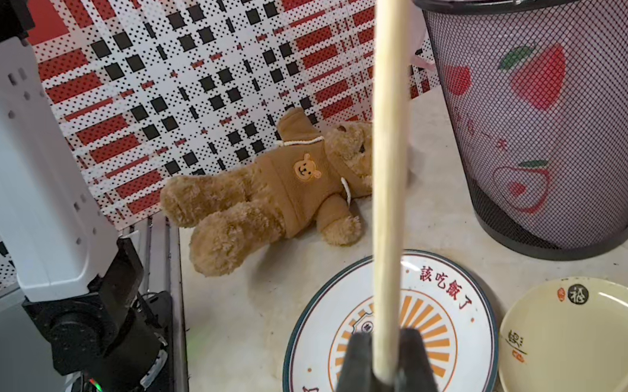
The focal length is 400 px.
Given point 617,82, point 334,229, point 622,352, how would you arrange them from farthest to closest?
point 334,229 > point 622,352 > point 617,82

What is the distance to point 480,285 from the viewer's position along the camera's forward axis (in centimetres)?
41.3

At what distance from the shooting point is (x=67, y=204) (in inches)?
14.49

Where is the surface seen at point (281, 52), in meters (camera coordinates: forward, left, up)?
(0.702, 0.054, 0.239)

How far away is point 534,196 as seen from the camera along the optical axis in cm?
36.1

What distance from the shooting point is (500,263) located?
42.4 centimetres

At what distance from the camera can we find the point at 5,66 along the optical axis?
306mm

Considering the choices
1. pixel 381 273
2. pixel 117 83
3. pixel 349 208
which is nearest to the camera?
pixel 381 273

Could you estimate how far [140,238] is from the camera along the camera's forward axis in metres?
0.720

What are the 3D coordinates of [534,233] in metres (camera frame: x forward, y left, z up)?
(0.395, -0.232, -0.037)

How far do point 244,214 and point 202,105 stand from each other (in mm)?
279

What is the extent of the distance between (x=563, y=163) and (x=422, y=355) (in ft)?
1.028

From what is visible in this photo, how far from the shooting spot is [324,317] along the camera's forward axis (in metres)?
0.442

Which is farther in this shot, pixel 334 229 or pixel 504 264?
pixel 334 229

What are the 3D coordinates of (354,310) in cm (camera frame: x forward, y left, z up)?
(44.2, -4.7, -11.1)

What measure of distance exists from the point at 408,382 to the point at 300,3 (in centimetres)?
68.6

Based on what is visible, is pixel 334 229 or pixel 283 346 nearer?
pixel 283 346

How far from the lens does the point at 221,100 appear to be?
2.328 ft

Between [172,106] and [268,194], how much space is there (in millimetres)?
266

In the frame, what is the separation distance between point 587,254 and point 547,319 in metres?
0.087

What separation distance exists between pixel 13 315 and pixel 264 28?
21.19 inches

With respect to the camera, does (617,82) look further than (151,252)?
No

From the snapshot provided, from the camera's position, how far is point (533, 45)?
264 millimetres
